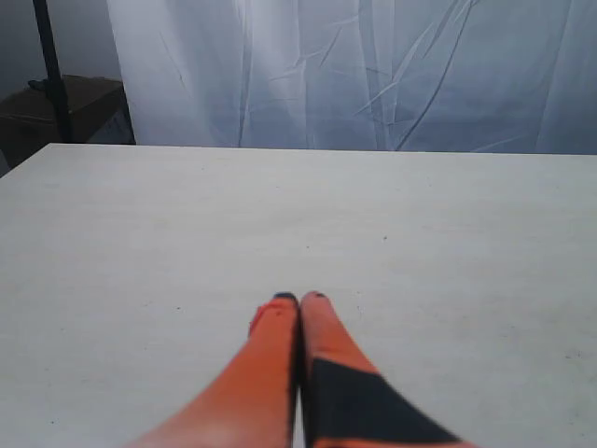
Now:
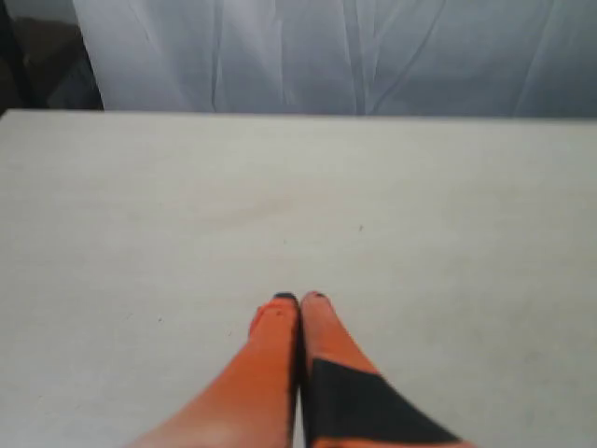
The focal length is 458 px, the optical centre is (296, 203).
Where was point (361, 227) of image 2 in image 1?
[385, 232]
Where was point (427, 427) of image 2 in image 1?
on the gripper
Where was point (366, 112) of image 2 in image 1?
[386, 149]
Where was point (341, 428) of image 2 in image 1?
on the gripper
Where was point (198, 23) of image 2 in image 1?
[228, 69]
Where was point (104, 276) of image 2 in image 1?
[127, 269]
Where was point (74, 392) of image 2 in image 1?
[89, 367]
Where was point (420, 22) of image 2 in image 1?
[436, 65]
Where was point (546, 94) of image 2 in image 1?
[565, 133]
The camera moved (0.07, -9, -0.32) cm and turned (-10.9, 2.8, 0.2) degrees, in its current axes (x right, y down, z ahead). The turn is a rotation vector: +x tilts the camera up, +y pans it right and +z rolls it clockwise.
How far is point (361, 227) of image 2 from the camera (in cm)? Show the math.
In image 1: (385, 232)
Lens distortion: small
Without the rotation = (385, 232) rotated by (10.9, -2.8, -0.2) degrees = (362, 144)
Shift in y = 144 - 227 = -83 px
Pixels from centre = 144 - 203 = -59 px
Depth = (focal length * move down - pixels from centre * move ahead) / shift = (458 * (-9) - (-59) * (-0.32)) / (-83) = (-4122 - 18.88) / (-83) = -4140.88 / (-83) = 49.9 cm
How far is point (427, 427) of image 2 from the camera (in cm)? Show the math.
In image 1: it moves with the camera, so can't triangulate
Depth by eye: about 6.6 cm
